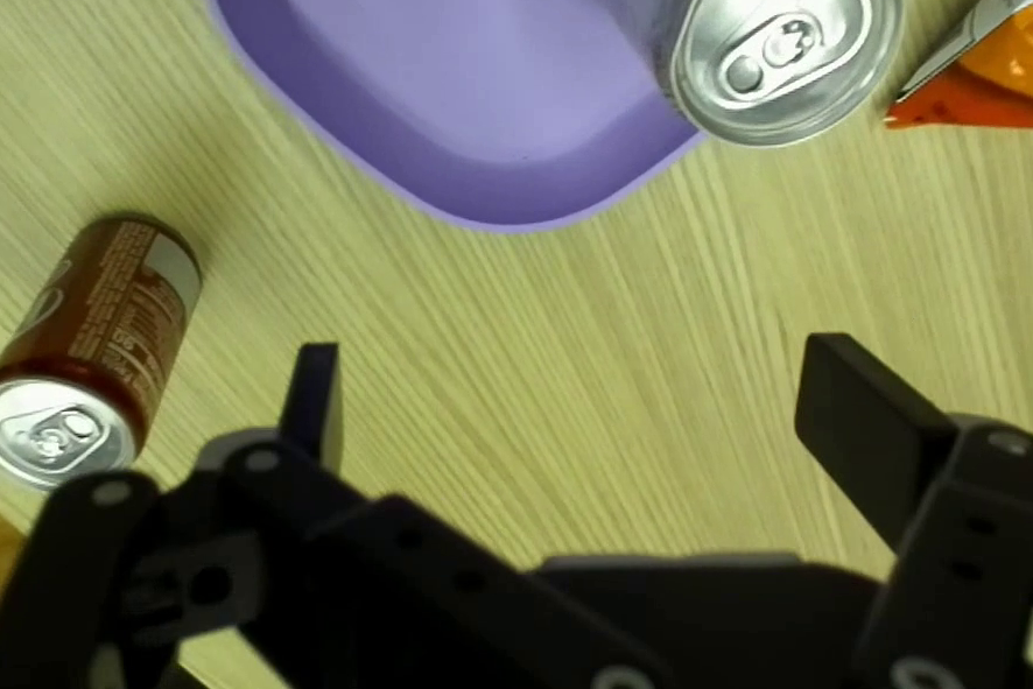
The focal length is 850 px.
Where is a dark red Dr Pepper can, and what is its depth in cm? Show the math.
Position in the image: (106, 322)
Endpoints: (22, 481), (176, 232)
Apparent size = sqrt((176 - 22)**2 + (481 - 232)**2) = 293 px
Real size ~ 11.2 cm
Distance = focal length * real size / apparent size = 850 * 11.2 / 293 = 32.5 cm
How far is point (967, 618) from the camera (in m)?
0.07
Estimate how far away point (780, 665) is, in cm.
7.9
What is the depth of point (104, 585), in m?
0.09
